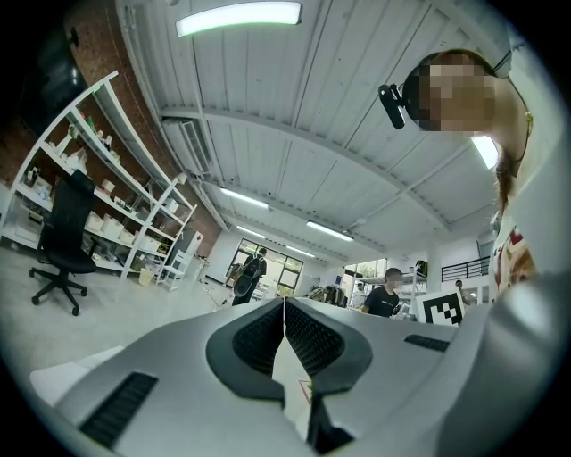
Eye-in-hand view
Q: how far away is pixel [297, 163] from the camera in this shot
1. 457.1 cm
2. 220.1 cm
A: 2. 220.1 cm
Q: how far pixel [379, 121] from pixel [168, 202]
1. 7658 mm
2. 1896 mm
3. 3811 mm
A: 3. 3811 mm
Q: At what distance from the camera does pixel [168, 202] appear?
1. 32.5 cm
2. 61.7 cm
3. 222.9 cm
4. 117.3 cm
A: 3. 222.9 cm
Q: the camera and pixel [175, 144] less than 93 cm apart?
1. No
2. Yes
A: 1. No
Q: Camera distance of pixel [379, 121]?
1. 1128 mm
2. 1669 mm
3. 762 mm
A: 1. 1128 mm
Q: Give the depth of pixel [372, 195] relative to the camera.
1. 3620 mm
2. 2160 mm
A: 2. 2160 mm
